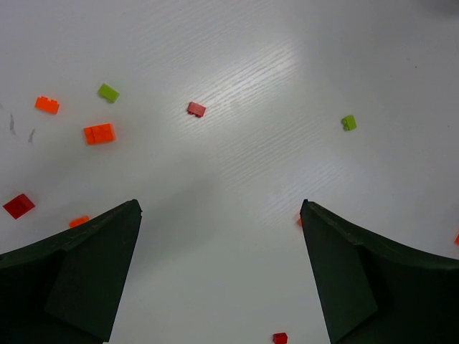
To bring the green brick at <105, 91> to the middle of the view, should the image content be dragged left or right?
Right.
A stop to keep the orange lego at <48, 105> from being shoved away by the gripper should go on which side of the orange lego at <48, 105>, right or left, in the camera's view?
Left.
With sorted(objs, key=lambda o: -o.x), would the green brick at <105, 91> appear before or after a detection at the image's centre column?
After.
